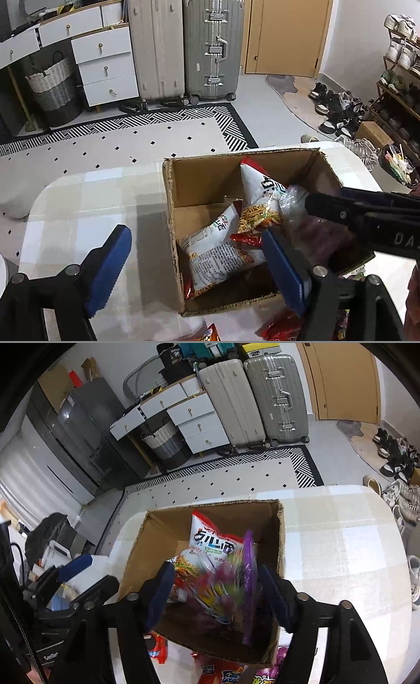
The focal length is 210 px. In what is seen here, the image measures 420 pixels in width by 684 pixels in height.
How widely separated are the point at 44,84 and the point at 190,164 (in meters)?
1.727

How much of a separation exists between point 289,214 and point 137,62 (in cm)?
145.4

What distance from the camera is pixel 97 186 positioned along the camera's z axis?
0.413 meters

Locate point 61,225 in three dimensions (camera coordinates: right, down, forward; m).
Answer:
(-0.303, 0.113, 0.337)

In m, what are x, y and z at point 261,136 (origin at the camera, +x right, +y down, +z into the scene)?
(0.365, -0.240, 1.422)

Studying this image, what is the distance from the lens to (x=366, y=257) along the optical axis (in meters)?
0.189

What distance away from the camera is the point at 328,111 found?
6.002 feet

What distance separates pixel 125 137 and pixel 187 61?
0.698 metres

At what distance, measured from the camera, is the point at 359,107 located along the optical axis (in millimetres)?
1781

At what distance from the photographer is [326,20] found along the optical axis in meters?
1.944

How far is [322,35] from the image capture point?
2125mm

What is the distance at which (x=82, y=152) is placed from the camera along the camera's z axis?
123.3cm

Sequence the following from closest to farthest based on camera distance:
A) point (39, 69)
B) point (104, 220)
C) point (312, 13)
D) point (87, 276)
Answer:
point (87, 276) < point (104, 220) < point (39, 69) < point (312, 13)

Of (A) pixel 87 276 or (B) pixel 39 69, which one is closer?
(A) pixel 87 276

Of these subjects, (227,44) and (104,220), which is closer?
(104,220)

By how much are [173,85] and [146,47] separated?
0.369m

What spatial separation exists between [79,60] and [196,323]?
1680 mm

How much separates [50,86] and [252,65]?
2.224 m

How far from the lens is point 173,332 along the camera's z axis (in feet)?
0.776

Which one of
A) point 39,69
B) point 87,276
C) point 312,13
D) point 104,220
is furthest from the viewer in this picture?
point 312,13

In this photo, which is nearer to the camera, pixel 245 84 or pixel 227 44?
pixel 227 44

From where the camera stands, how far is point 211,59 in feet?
4.456

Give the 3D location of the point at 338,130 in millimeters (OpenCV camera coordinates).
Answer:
(1176, -366, 1619)
